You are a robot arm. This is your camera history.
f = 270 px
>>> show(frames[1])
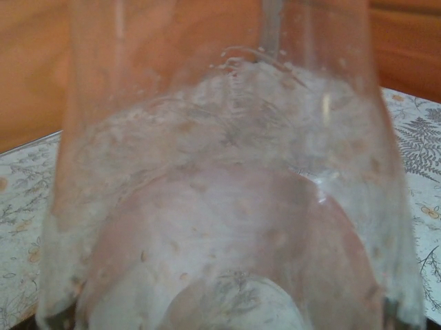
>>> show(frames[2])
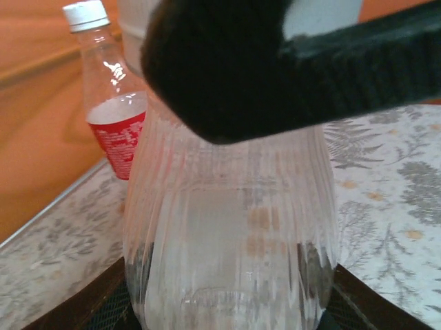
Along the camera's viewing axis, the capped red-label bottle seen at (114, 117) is 232 mm out.
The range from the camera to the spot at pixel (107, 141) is 242 mm.
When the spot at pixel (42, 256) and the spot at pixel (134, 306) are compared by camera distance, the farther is the spot at pixel (42, 256).
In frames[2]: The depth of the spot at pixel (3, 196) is 402 mm.
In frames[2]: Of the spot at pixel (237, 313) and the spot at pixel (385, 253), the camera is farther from the spot at pixel (385, 253).
